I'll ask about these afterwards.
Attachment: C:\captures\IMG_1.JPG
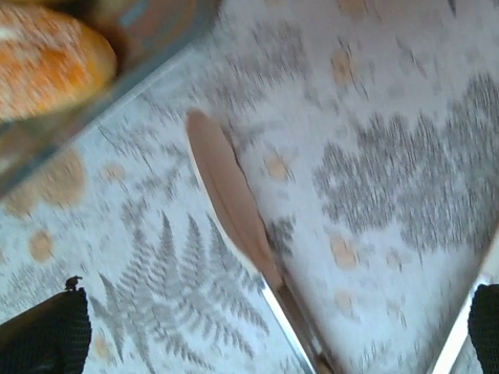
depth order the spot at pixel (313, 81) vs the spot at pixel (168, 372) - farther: The spot at pixel (168, 372)
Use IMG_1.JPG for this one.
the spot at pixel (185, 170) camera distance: 24.4 cm
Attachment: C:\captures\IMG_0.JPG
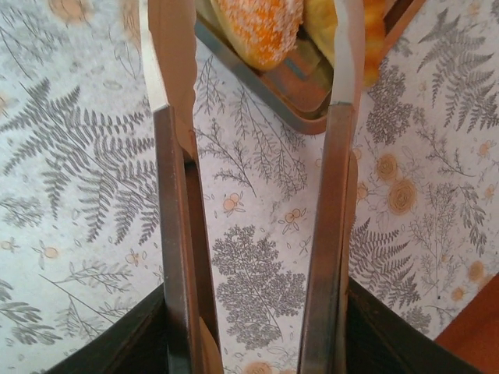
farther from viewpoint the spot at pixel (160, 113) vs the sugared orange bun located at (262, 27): The sugared orange bun located at (262, 27)
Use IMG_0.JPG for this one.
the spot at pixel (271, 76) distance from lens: 25.5 cm
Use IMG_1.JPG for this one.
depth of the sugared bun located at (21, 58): 21.3 cm
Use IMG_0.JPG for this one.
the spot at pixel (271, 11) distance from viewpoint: 19.6 cm
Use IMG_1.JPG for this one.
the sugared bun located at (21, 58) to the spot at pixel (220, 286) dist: 16.4 cm
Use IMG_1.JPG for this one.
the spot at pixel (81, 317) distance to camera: 9.7 cm
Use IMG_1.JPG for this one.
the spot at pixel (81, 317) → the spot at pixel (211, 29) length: 17.5 cm
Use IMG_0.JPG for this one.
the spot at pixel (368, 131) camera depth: 29.8 cm
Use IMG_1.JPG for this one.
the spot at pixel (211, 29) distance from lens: 22.5 cm
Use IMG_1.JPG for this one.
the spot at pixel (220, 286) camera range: 24.7 cm
